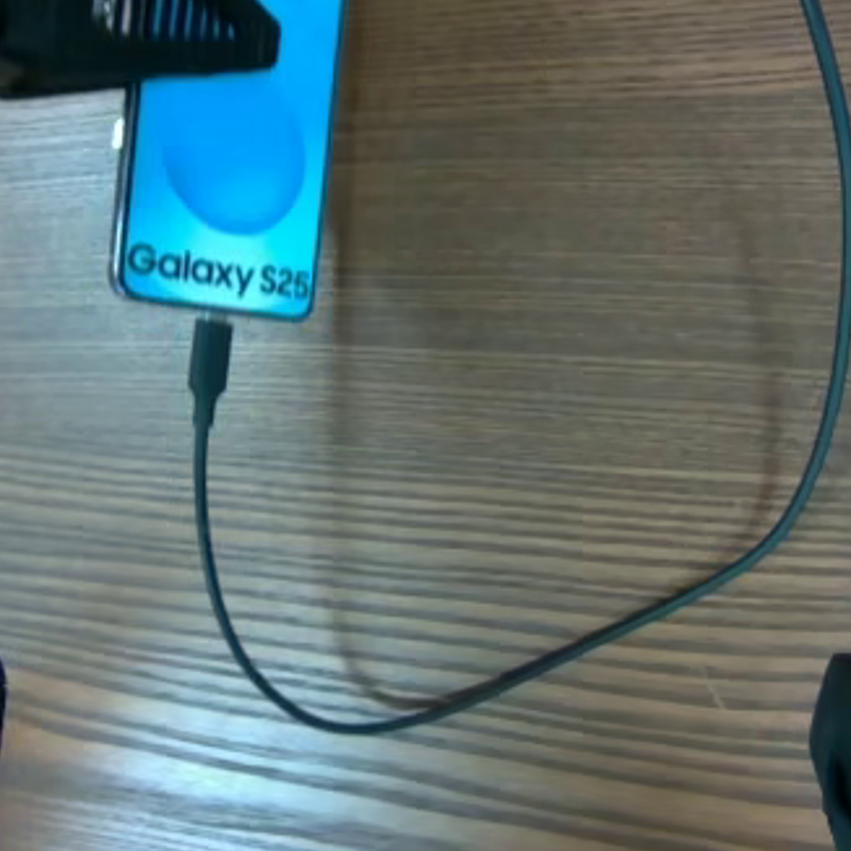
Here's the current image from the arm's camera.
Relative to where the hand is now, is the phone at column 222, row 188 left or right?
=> The phone at column 222, row 188? left.
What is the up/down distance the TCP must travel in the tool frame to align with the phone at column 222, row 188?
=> 1.7 centimeters up in the wrist view.
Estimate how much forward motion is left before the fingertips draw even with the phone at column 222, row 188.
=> The phone at column 222, row 188: 19.3 centimeters.
